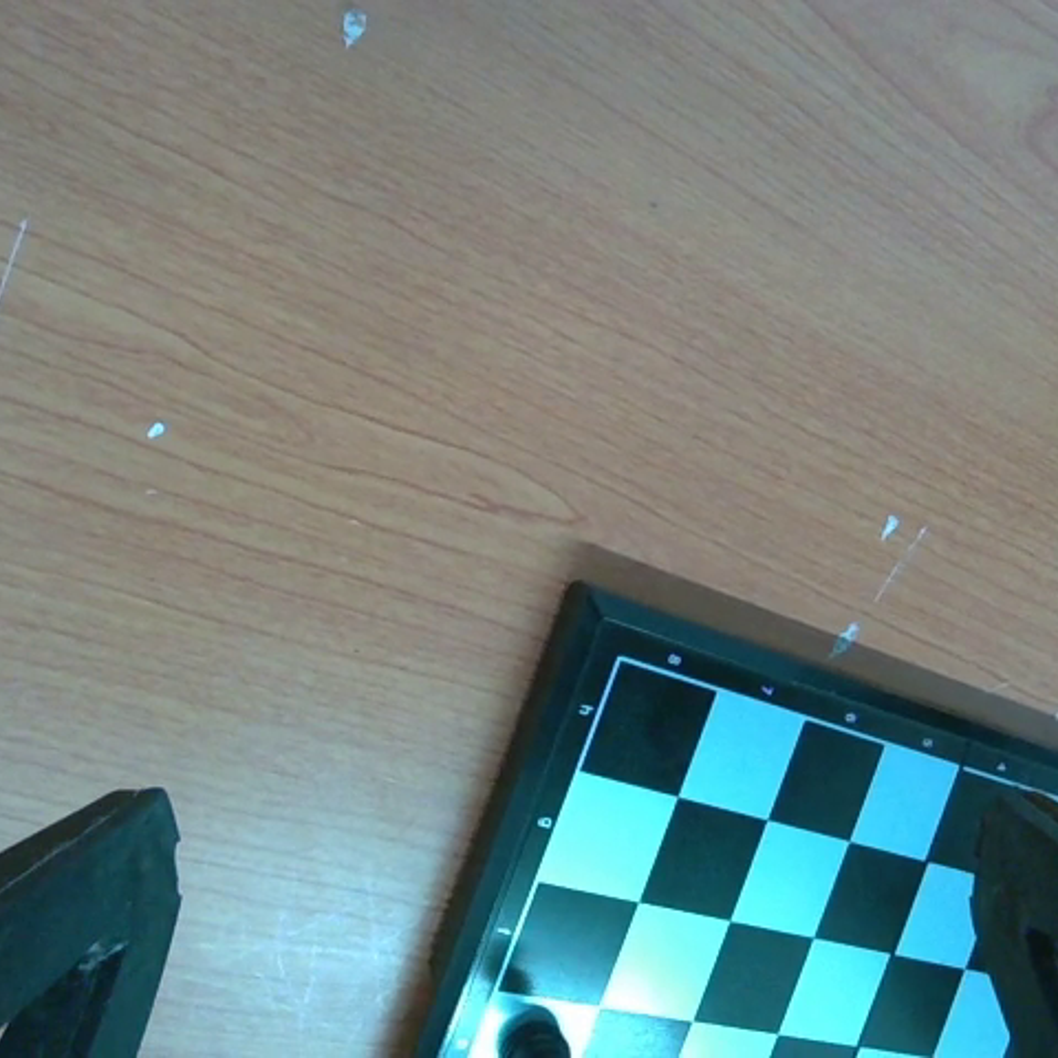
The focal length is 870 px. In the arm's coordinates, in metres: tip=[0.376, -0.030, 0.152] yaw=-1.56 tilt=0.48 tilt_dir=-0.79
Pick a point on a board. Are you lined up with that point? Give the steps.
Board: at (721, 865)
Going straight down, the gripper lands at: (389, 614)
Gap right in the image ~ 0.091 m
Gap up in the image ~ -0.077 m
Image right, in the arm's axes = (cos(yaw), sin(yaw)) = (cos(-1.56), sin(-1.56)) = (0.011, -1.000)
Image up, in the arm's axes = (-sin(yaw), cos(yaw)) = (1.000, 0.011)
Move = gap right * image right + gap up * image up = 0.091 * (0.011, -1.000) + (-0.077) * (1.000, 0.011) = (-0.076, -0.092) m
New position = tip + move = (0.376, -0.030) + (-0.076, -0.092) = (0.300, -0.122) m
Distance to move = sqrt((-0.076)**2 + (-0.092)**2) = 0.119 m
Lined up (within 0.02 m)? 0.119 >= 0.02, so no
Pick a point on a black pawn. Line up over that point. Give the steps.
Black pawn: at (536, 1026)
Going straight down, the gripper lands at: (389, 614)
Gap right in the image ~ 0.035 m
Gap up in the image ~ -0.113 m
Image right, in the arm's axes = (cos(yaw), sin(yaw)) = (cos(-1.56), sin(-1.56)) = (0.011, -1.000)
Image up, in the arm's axes = (-sin(yaw), cos(yaw)) = (1.000, 0.011)
Move = gap right * image right + gap up * image up = 0.035 * (0.011, -1.000) + (-0.113) * (1.000, 0.011) = (-0.113, -0.036) m
New position = tip + move = (0.376, -0.030) + (-0.113, -0.036) = (0.263, -0.066) m
Distance to move = sqrt((-0.113)**2 + (-0.036)**2) = 0.119 m
Lined up already (within 0.02 m)? 0.119 >= 0.02, so no
